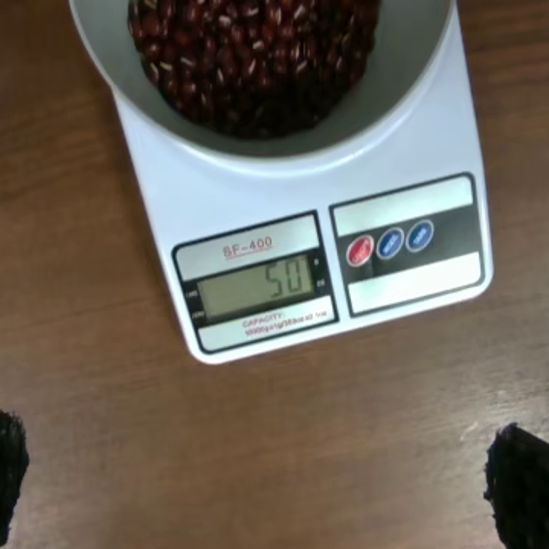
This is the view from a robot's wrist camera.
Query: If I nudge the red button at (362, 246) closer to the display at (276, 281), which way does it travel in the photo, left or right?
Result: Left
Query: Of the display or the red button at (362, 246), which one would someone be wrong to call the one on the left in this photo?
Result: The red button
